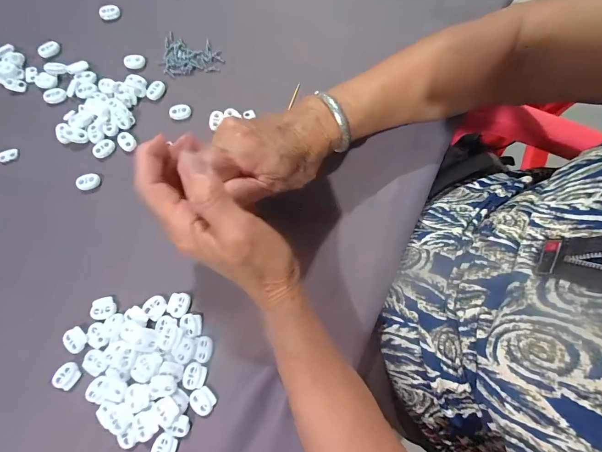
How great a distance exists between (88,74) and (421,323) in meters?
0.434

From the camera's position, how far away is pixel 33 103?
0.338 metres

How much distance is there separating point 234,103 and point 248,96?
0.109 feet

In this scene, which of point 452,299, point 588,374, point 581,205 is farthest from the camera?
point 452,299

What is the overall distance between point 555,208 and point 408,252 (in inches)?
5.02

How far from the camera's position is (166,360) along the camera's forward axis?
270mm

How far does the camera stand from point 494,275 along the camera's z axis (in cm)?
23.8

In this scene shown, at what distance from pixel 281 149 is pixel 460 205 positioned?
20.1cm

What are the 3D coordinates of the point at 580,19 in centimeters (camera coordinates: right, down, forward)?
(22.0, -16.2, 23.5)

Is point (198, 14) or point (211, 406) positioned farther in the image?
point (198, 14)

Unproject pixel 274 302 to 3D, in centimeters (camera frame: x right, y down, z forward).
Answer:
(-1.8, 5.4, 21.4)

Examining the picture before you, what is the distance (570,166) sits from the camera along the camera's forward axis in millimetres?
236

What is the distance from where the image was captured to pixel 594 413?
0.487 ft

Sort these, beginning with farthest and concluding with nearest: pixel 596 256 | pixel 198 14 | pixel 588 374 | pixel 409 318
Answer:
pixel 198 14 → pixel 409 318 → pixel 596 256 → pixel 588 374

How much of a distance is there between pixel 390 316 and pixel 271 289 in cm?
16.5

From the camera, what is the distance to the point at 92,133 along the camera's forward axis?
32.1 cm

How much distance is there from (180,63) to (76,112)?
121 mm

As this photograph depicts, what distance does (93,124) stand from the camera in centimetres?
32.1

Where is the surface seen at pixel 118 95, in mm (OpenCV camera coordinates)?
(-194, -139, 328)

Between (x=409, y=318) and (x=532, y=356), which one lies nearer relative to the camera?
(x=532, y=356)

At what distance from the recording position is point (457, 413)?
26.6cm

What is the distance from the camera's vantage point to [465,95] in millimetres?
282

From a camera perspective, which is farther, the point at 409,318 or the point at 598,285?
the point at 409,318
